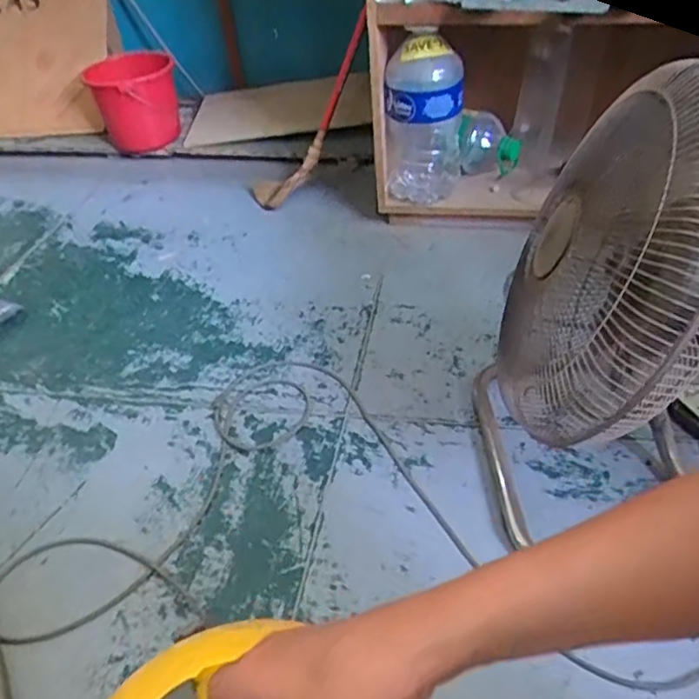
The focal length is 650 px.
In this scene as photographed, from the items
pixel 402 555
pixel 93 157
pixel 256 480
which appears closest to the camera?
pixel 402 555

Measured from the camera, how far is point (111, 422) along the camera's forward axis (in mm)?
1150

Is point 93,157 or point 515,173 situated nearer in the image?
point 515,173

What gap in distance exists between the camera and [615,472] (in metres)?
0.988

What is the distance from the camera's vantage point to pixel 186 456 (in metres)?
1.078

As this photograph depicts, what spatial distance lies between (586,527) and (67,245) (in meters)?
1.596

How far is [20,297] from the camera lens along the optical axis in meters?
1.478

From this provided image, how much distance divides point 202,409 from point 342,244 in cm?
57.3

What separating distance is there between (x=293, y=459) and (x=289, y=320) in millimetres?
378

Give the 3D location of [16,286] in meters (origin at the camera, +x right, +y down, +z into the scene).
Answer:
(-0.781, -0.148, 1.515)

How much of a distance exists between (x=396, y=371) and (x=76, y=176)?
4.448ft

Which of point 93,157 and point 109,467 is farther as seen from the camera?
point 93,157

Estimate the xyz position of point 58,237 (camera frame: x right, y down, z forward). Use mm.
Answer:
(-762, -293, 1691)

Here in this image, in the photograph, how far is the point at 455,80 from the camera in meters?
1.440

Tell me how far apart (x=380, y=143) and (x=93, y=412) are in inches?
34.59

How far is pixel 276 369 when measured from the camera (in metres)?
1.232

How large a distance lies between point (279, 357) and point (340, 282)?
0.248 m

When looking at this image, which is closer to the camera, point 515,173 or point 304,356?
point 304,356

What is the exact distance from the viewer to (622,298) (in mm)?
626

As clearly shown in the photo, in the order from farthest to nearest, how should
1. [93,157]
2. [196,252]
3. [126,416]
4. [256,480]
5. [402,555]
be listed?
1. [93,157]
2. [196,252]
3. [126,416]
4. [256,480]
5. [402,555]

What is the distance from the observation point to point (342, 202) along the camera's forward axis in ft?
5.865

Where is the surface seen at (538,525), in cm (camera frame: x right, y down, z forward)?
(26.4, 24.5, 90.0)

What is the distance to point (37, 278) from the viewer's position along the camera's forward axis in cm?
153.6
